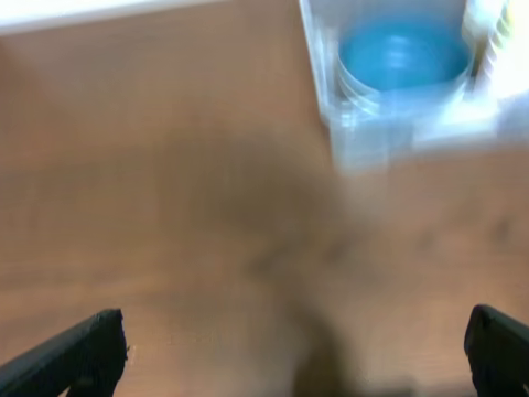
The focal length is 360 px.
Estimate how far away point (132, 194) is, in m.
0.52
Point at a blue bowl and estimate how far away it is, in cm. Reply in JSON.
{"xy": [401, 53], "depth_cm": 50.8}
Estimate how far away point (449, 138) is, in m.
0.50
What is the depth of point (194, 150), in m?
0.54
